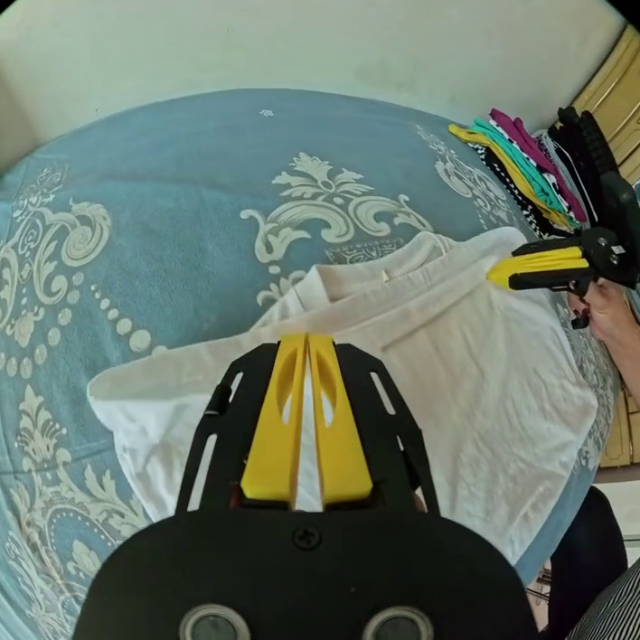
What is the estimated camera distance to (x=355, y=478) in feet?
0.20

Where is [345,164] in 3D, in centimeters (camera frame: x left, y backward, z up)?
(-3.7, -31.2, 21.1)

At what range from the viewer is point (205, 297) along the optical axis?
0.637ft

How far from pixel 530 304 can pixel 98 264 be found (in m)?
0.52

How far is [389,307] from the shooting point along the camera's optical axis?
0.23 metres

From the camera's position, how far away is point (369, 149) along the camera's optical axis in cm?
34.8

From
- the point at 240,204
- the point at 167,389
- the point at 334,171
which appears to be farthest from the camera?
the point at 334,171

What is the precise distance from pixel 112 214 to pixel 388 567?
1.068 feet

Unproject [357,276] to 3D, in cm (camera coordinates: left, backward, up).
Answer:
(-3.5, -23.2, 4.1)

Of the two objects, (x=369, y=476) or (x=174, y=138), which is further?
(x=174, y=138)

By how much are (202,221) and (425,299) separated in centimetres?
23.2

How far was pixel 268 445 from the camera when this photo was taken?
0.07 meters

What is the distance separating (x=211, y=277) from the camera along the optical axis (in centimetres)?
20.3

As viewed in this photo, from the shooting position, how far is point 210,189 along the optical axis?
23.8 cm

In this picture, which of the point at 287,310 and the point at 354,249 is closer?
the point at 287,310

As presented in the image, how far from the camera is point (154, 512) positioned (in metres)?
0.11

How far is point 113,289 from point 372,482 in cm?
23.5

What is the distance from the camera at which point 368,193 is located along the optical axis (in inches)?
11.77

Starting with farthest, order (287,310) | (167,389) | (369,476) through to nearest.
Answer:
1. (287,310)
2. (167,389)
3. (369,476)

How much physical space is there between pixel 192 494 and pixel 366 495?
0.161 feet

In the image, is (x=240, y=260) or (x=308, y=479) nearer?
(x=308, y=479)

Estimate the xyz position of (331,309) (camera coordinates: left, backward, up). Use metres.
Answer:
(-0.009, -0.203, 0.009)

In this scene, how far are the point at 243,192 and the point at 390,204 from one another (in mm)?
180
